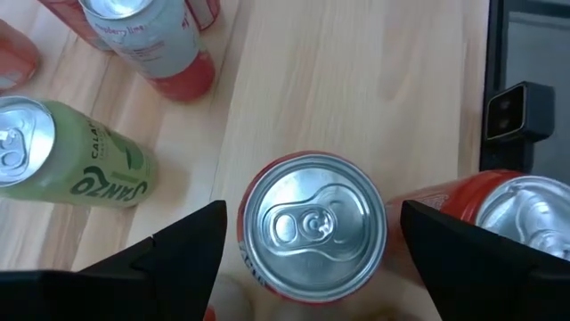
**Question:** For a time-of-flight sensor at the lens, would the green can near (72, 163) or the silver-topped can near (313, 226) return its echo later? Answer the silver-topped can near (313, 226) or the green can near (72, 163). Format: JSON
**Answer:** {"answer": "the green can"}

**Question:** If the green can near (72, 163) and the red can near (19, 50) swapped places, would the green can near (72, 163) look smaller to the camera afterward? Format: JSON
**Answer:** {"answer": "yes"}

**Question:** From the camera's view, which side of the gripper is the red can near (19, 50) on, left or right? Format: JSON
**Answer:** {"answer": "left"}

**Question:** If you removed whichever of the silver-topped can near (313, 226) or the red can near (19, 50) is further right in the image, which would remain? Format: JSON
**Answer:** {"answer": "the red can"}

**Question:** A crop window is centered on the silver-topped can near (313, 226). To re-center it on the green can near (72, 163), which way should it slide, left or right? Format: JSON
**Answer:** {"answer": "left"}

